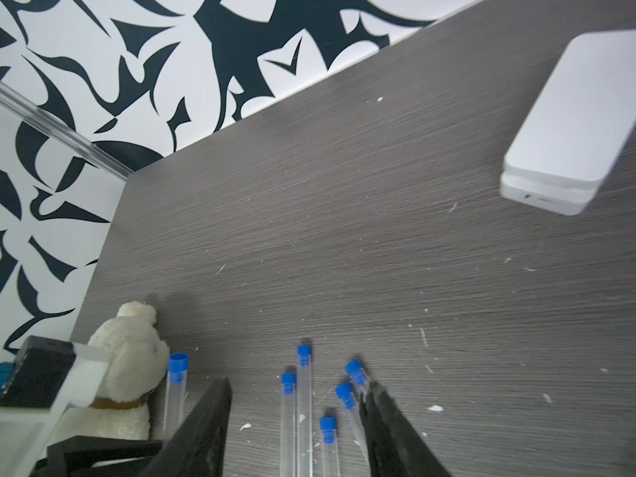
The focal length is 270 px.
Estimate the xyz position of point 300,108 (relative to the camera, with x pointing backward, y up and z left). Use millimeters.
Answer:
(-517, 234, 36)

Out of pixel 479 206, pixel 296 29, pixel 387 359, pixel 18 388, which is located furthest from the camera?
pixel 296 29

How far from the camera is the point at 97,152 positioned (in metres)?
0.71

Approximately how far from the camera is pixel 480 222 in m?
0.29

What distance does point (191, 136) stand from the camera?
0.67 meters

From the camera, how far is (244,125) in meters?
0.58

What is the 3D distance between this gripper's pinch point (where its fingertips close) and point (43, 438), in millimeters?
176

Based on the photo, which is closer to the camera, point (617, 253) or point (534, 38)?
point (617, 253)

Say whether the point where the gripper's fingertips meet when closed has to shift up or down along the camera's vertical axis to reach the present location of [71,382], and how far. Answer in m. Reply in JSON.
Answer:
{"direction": "down", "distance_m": 0.031}

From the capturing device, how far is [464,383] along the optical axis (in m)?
0.24

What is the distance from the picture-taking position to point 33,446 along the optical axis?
145 millimetres

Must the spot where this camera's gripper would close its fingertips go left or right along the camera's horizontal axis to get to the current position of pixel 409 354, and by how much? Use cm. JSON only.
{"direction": "right", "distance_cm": 9.4}

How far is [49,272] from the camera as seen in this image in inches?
23.25

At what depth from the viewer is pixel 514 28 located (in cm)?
37.0

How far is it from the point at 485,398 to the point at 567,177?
0.18m

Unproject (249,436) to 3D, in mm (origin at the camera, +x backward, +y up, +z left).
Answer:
(-306, -216, 81)

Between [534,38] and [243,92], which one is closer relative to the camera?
[534,38]

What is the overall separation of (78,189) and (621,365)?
3.267 ft

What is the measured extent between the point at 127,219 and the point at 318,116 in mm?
546

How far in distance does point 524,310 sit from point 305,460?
0.815 feet

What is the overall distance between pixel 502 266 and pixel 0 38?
88.7 cm

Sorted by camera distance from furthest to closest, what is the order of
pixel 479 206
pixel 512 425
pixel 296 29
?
pixel 296 29 > pixel 479 206 > pixel 512 425

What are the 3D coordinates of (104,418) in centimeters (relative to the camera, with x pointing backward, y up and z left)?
(-31.9, -21.1, 26.9)

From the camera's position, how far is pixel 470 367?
9.63 inches

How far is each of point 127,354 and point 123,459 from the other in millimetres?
157

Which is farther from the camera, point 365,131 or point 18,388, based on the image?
point 365,131

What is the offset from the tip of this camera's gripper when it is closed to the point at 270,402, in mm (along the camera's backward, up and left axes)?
(-216, -129, 52)
